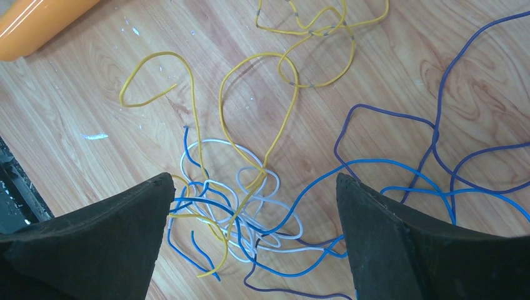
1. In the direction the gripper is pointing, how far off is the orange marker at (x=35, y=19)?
13.4 centimeters
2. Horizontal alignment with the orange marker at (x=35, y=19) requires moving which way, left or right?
Left
